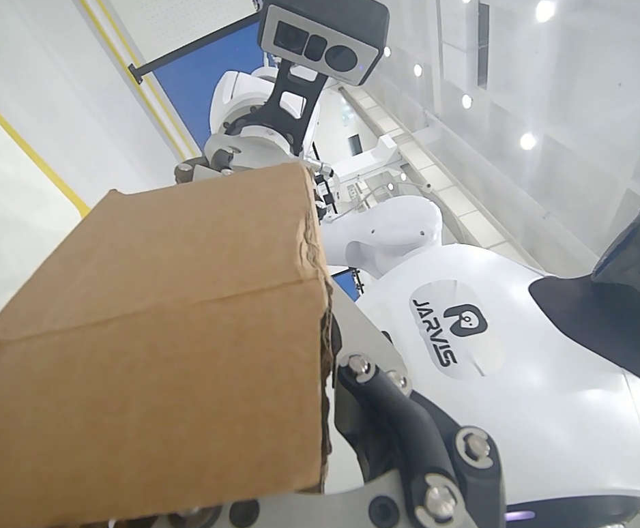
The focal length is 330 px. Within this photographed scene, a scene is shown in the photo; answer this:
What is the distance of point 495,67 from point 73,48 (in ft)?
18.520

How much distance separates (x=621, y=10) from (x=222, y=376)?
5457 millimetres

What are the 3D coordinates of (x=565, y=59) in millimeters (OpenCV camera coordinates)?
(3182, -2659, 4128)

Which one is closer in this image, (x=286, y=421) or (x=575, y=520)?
(x=286, y=421)

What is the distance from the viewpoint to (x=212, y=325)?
0.076 metres

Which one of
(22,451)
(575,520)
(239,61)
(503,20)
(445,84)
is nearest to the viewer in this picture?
(22,451)

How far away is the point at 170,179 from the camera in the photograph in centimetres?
256.8

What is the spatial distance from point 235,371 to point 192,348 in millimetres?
12

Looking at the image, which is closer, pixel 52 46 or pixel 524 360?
pixel 524 360

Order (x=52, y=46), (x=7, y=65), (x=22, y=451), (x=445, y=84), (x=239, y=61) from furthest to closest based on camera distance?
(x=445, y=84) → (x=239, y=61) → (x=52, y=46) → (x=7, y=65) → (x=22, y=451)

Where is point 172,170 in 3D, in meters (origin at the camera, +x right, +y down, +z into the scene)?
(-1.198, -0.760, 2.650)

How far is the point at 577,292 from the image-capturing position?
0.313 m

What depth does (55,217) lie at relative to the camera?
1.813ft

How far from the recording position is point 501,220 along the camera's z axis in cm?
585.7

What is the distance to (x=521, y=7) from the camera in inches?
170.88

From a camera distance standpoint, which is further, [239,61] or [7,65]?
[239,61]

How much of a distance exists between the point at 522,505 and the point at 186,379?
26.6 cm

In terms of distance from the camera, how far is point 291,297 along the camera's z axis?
0.261 feet

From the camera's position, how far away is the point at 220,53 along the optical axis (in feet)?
8.342

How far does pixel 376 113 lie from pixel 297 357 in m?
8.960

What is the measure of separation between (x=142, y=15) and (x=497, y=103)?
5.184 metres

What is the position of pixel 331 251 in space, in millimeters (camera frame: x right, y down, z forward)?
(19, -20, 525)

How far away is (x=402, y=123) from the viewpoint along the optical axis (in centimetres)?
781.7
